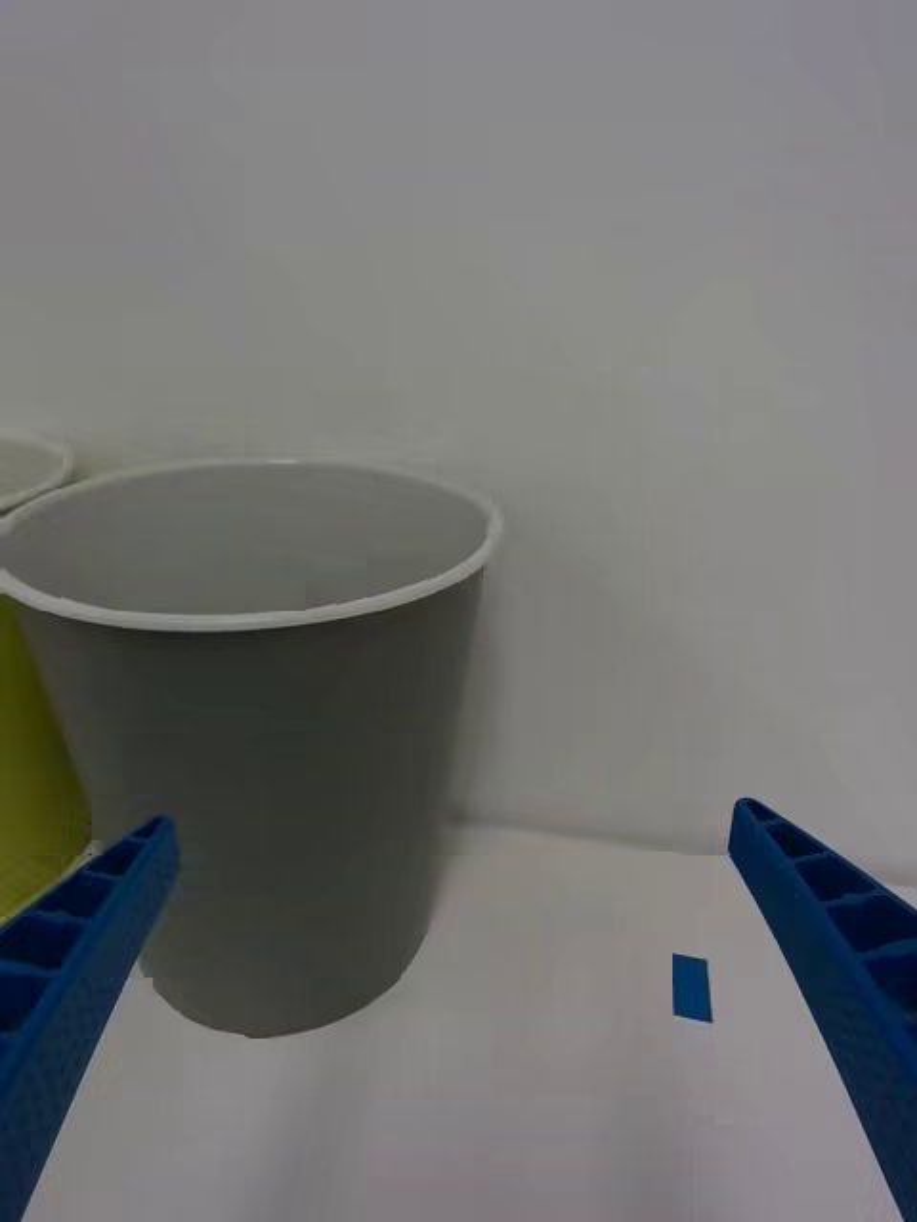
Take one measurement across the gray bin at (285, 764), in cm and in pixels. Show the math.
Physical size ≈ 28.6 cm
Edge pixels: (251, 463), (251, 1035)
Size in the image = 1035 − 463 = 572 px
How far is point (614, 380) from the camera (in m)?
0.368
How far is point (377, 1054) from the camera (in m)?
0.346
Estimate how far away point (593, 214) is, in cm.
34.2
